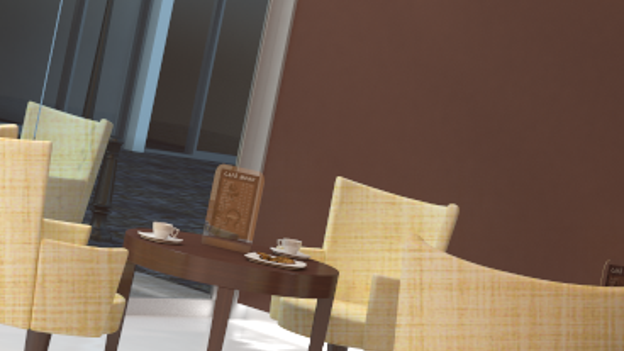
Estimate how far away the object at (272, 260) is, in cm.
590.6
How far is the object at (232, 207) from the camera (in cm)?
609.4
